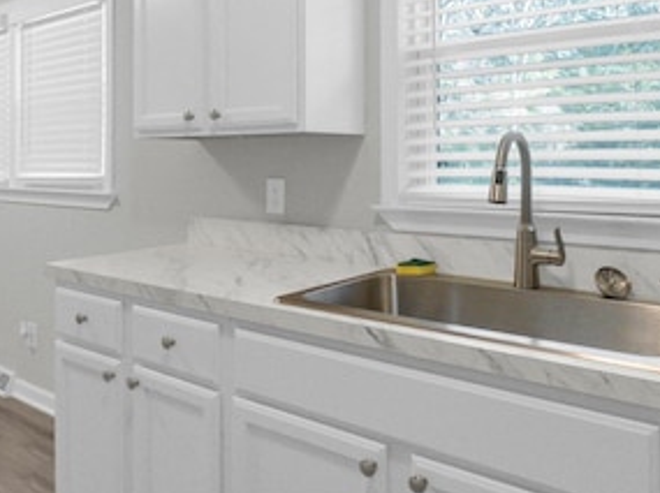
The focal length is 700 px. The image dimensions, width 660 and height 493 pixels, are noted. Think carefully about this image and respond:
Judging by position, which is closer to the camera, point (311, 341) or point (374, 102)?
point (311, 341)

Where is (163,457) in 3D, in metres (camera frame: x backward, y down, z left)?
(-1.97, 0.56, 0.46)

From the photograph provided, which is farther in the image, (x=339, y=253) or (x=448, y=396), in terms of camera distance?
(x=339, y=253)

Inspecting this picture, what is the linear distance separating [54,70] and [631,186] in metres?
2.75

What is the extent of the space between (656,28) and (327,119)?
0.89 metres

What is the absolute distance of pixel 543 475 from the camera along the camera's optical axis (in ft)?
4.32

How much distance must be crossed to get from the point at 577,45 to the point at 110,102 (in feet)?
6.83

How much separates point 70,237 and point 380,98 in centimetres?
192

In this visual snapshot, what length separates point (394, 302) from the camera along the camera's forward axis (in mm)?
2057

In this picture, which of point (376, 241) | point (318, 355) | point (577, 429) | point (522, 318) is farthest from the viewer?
point (376, 241)

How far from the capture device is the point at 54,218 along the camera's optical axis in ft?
11.4

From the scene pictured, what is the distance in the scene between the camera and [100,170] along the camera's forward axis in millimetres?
3195

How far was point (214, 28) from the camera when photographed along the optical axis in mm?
2182

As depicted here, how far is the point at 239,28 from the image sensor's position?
2.12 meters

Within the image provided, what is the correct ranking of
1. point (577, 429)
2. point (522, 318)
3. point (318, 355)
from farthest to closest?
point (522, 318) → point (318, 355) → point (577, 429)

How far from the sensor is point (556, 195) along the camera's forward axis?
74.7 inches

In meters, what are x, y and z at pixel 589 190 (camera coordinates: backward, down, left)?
(-1.86, -0.15, -0.66)

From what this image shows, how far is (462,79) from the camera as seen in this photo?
204 centimetres

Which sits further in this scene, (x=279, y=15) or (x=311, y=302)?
(x=279, y=15)

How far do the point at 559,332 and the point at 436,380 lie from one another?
22.6 inches

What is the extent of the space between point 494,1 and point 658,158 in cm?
61

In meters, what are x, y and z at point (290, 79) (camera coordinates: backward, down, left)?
(-2.03, -0.50, 0.12)

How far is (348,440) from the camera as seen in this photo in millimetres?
1566
